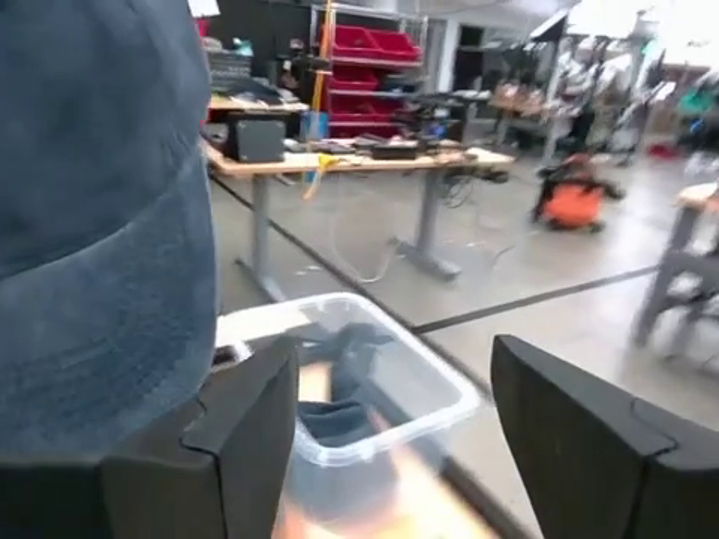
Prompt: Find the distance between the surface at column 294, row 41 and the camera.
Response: 521.3cm.

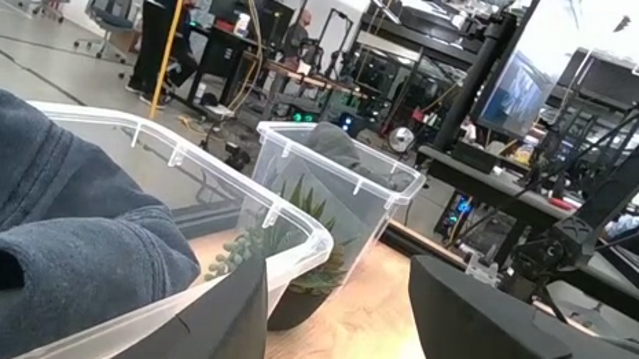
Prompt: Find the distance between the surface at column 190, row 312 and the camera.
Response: 7.4cm.

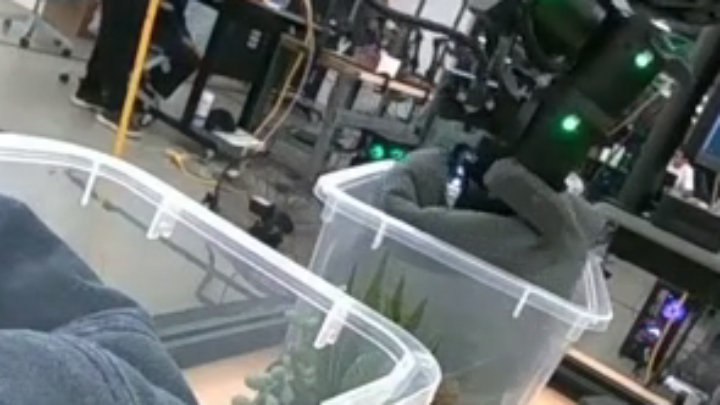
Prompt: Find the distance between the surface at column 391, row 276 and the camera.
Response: 47.3cm.

